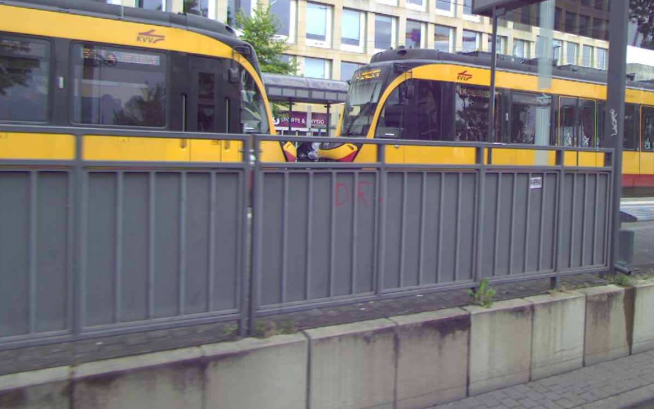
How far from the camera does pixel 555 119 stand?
13999mm

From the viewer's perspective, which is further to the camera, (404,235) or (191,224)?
(404,235)

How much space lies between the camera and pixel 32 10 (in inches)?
358

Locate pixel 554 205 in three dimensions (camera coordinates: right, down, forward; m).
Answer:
(1.56, 0.01, 3.57)

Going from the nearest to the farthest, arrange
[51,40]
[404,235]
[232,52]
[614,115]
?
1. [404,235]
2. [614,115]
3. [51,40]
4. [232,52]

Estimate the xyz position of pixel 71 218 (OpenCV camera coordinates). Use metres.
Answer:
(-1.04, 0.05, 2.41)

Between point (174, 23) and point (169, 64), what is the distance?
2.34ft

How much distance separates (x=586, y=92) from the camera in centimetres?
1435

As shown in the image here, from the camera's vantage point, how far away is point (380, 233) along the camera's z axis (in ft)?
9.85

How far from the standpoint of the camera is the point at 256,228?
273 centimetres

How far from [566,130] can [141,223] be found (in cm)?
1763

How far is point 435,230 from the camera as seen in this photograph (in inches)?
125

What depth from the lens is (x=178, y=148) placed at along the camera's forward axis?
10.2 metres

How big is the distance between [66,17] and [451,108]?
791 cm

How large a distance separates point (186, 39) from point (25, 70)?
3.55 m

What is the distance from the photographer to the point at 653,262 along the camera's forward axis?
4357 millimetres

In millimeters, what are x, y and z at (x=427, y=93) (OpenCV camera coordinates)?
(2414, -2545, 12617)

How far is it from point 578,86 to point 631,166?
318cm

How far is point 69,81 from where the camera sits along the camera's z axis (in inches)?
371

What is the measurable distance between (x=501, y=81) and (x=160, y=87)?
8.07 meters

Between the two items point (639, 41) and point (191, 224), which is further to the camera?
point (639, 41)

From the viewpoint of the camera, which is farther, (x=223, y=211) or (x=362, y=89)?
(x=362, y=89)

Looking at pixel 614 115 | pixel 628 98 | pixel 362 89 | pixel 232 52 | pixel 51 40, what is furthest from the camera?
pixel 628 98
